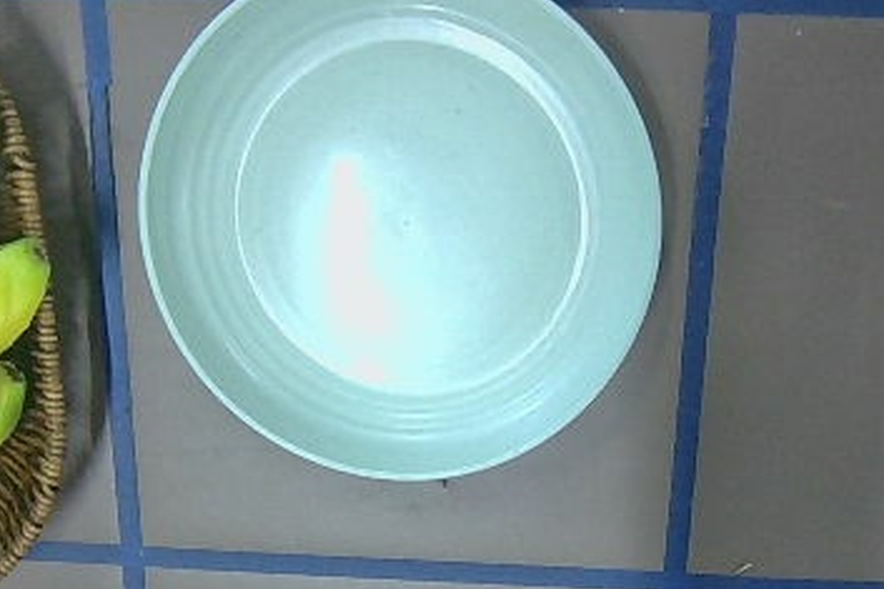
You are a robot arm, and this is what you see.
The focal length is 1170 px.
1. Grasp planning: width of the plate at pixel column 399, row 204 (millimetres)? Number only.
196
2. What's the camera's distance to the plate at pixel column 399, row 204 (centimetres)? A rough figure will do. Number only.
45
